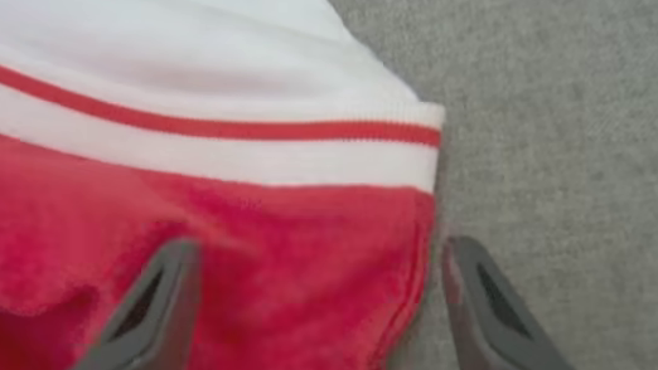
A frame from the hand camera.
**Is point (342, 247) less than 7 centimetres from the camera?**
No

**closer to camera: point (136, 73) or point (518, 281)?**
Point (518, 281)

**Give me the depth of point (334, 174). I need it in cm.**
12.1 centimetres

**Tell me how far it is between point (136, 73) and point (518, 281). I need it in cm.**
9.1 centimetres

